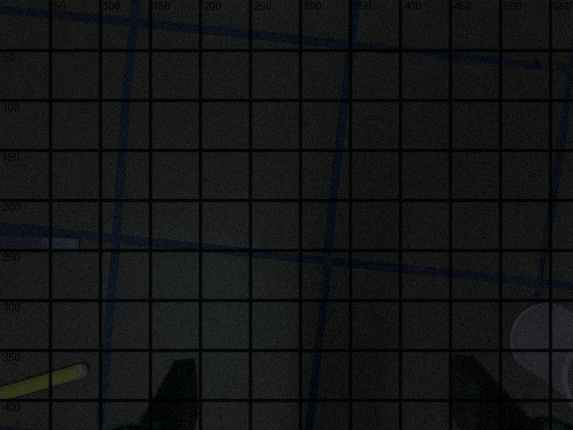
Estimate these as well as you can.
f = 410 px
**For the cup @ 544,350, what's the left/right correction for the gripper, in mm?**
I'd say 254mm to the right.

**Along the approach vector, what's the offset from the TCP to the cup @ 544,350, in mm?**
Estimated 259mm.

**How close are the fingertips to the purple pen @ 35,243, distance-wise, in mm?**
I estimate 428mm.

